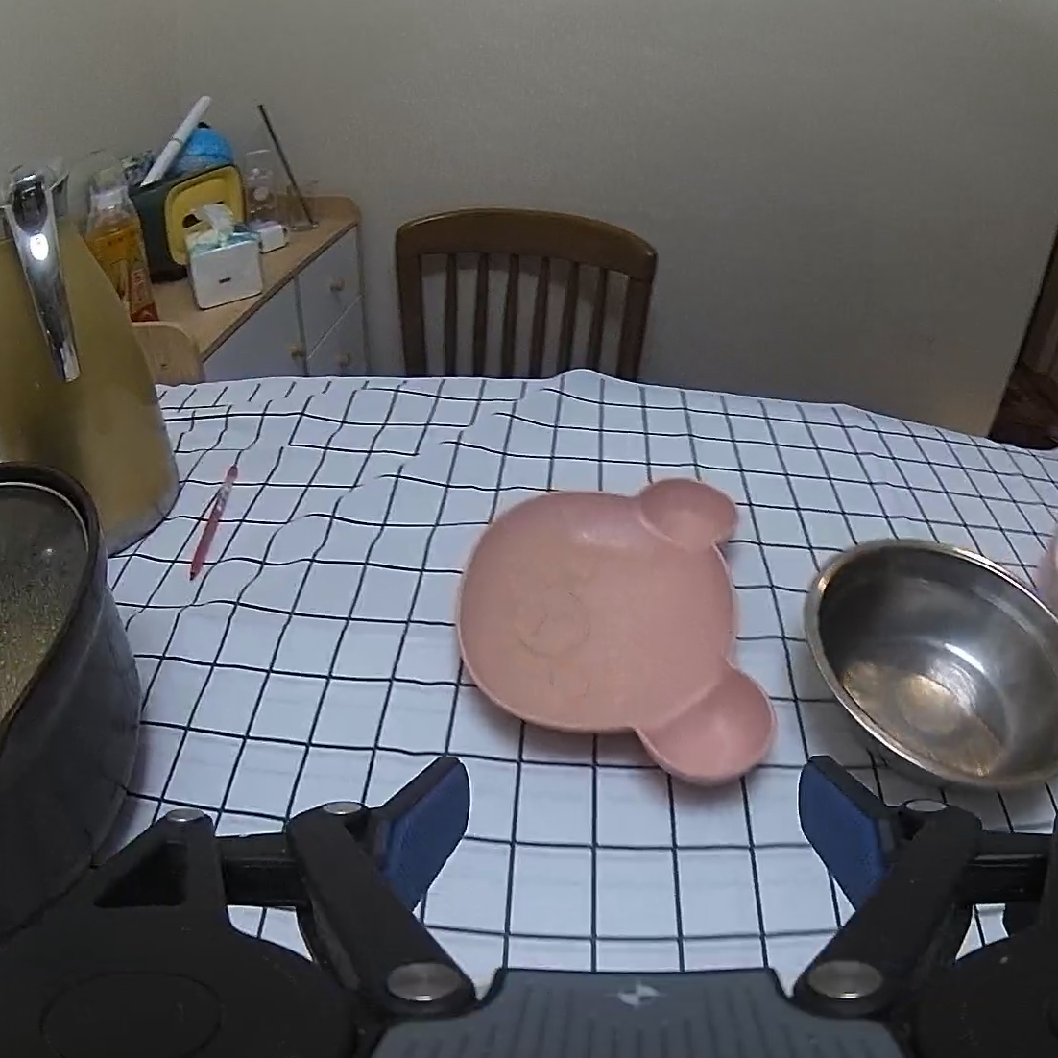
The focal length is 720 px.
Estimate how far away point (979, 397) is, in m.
1.332
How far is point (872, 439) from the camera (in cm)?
63.8
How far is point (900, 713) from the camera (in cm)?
39.7
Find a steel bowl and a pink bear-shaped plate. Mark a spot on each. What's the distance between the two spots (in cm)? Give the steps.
Steel bowl: at (966, 684), depth ≈ 41.8 cm
Pink bear-shaped plate: at (597, 618), depth ≈ 42.7 cm
Gap in the image plane ≈ 23.5 cm
Depth gap = 42.7 − 41.8 = 0.9 cm
Straight-line distance = √(gap in the image plane² + depth gap²) = √(23.5² + 0.9²) = 23.5 cm
